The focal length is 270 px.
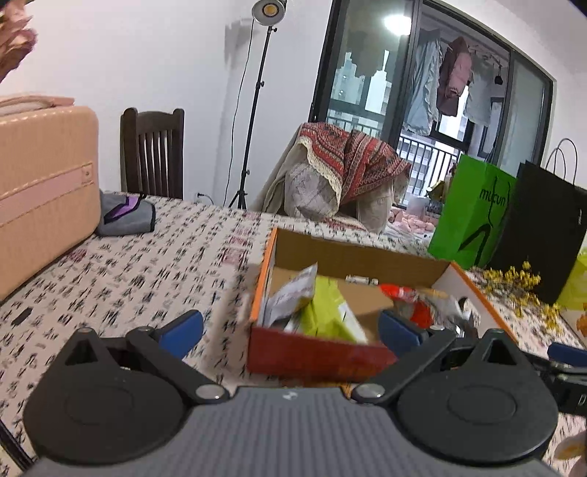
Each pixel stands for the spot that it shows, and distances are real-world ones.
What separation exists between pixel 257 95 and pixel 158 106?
0.782m

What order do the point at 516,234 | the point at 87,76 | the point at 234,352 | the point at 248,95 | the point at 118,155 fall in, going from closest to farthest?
the point at 234,352, the point at 87,76, the point at 516,234, the point at 118,155, the point at 248,95

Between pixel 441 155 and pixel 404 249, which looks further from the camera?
pixel 441 155

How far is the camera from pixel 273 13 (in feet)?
3.739

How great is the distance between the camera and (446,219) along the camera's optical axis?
0.594 meters

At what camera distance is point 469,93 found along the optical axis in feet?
7.100

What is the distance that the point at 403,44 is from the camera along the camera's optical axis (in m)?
1.530

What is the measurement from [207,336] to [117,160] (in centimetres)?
66.9

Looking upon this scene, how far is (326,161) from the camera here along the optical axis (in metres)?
1.102

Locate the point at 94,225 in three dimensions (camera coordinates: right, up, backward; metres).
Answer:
(-0.348, 0.034, -0.394)

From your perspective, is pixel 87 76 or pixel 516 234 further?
pixel 516 234

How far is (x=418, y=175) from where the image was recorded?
3527 mm

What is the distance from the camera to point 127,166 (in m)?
0.701

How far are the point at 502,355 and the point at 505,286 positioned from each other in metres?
0.580

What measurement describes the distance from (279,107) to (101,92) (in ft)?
4.175

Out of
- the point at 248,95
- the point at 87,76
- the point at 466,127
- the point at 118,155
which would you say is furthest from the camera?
the point at 466,127

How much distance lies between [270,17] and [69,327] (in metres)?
1.657

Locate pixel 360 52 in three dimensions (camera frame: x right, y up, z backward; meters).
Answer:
(0.517, 1.425, -1.630)

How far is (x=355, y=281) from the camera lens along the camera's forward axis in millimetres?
454

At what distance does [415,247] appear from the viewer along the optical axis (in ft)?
2.147

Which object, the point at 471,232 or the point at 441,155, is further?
the point at 441,155

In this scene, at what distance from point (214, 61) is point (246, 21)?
43.2 centimetres

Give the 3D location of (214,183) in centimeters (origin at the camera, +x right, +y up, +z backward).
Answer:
(-52.0, 41.6, -180.0)
